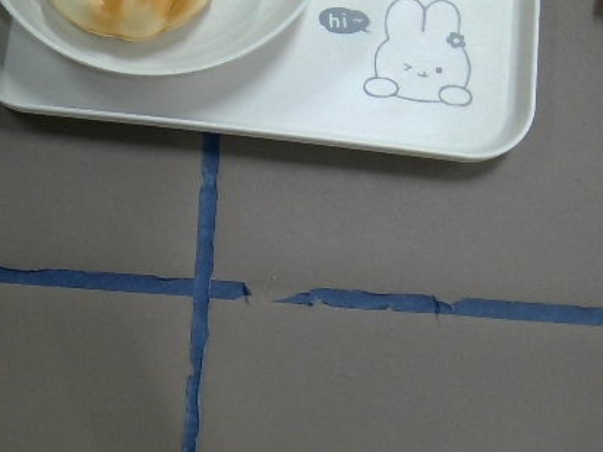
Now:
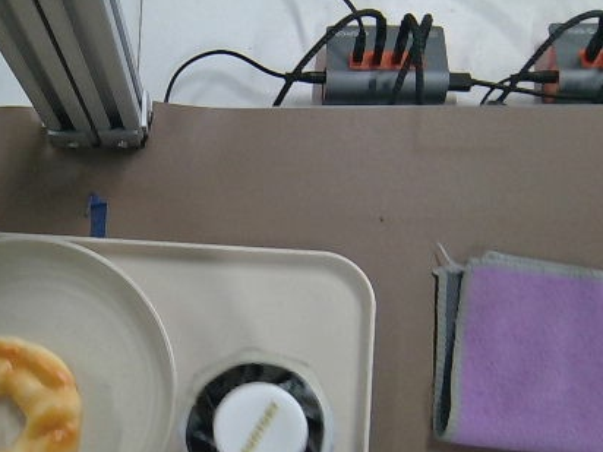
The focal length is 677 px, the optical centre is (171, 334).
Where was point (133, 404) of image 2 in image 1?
out of view
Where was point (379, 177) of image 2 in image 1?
out of view
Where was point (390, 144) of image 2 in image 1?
out of view
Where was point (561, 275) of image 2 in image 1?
out of view
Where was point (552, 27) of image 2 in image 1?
out of view
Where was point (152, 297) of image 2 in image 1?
out of view
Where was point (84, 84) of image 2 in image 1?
out of view
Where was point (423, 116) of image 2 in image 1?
out of view
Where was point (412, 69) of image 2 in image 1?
out of view
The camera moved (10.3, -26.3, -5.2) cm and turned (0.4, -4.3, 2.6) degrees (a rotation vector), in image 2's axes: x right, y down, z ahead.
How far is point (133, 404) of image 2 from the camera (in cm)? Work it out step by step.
Match in image 1: out of view, so can't triangulate
Depth by eye ≈ 42.8 cm
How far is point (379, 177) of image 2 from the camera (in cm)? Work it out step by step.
Match in image 1: out of view, so can't triangulate
Depth by eye ≈ 44.2 cm
